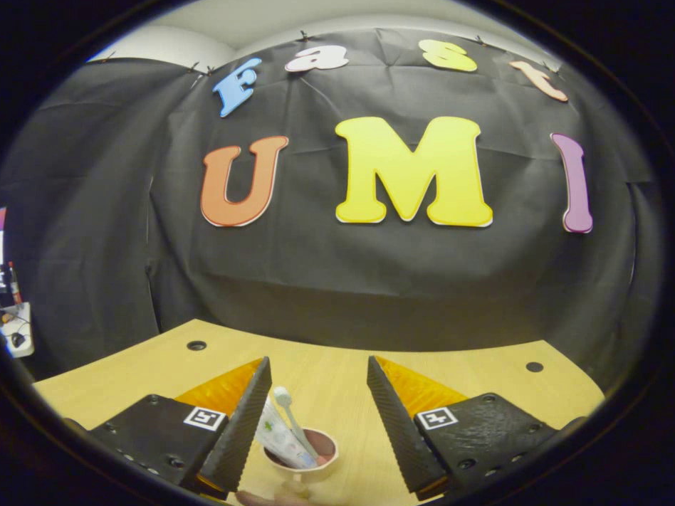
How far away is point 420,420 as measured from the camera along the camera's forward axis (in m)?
0.061

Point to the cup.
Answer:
(302, 452)

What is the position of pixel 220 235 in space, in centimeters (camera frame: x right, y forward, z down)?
(-33.3, 58.8, -6.0)

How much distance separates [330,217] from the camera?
528 mm

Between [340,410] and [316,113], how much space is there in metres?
0.801

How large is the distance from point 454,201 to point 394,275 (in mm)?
233

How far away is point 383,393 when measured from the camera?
0.328 feet

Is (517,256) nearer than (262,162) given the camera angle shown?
Yes

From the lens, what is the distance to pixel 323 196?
1.749 ft

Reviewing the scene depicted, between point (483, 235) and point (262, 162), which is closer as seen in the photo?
point (483, 235)

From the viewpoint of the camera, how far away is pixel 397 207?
1.594 ft

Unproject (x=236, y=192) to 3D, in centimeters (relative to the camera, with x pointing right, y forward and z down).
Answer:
(-28.3, 58.2, -19.8)

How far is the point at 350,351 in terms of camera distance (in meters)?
0.525

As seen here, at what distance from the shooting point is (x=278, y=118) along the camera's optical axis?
566mm

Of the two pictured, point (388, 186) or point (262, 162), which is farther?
point (262, 162)

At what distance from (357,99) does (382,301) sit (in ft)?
2.010

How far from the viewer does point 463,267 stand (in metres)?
0.444

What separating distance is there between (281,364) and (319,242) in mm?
338
